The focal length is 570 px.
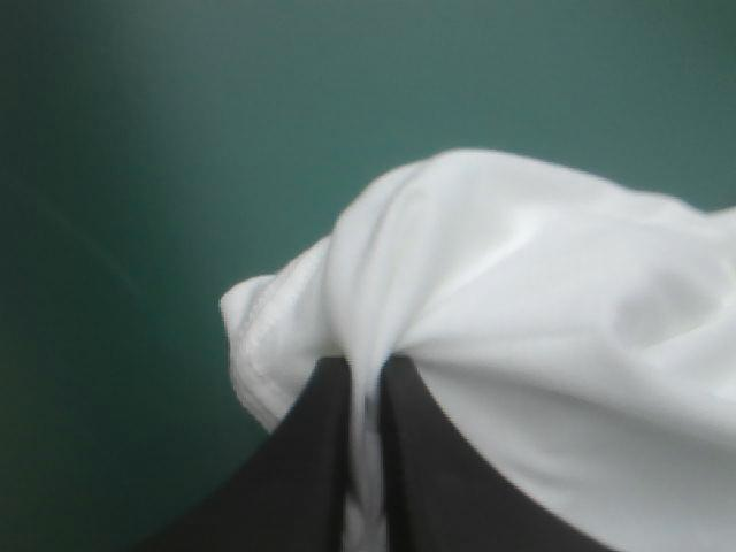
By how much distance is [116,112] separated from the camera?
257mm

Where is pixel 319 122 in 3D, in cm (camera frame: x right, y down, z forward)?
(-2.0, -5.7, 25.8)

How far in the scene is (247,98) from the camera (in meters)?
0.264

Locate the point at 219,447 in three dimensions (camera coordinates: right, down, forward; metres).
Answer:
(-0.047, 0.065, 0.186)

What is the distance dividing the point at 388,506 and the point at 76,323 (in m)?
0.152

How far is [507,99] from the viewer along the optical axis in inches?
10.60

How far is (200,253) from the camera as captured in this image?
22.2cm

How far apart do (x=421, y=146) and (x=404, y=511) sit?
0.646 feet

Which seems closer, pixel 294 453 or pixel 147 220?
pixel 294 453

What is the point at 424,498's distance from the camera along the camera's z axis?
69mm

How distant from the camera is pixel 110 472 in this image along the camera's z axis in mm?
181

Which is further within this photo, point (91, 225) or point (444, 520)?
point (91, 225)

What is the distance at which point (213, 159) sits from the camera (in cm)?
24.6

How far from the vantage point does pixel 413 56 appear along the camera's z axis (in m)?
0.281

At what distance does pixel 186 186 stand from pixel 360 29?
4.84 inches

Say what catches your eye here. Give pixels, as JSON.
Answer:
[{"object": "T-shirt", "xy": [506, 289]}]

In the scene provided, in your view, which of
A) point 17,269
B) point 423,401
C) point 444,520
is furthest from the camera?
point 17,269

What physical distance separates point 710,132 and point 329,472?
25.7 centimetres
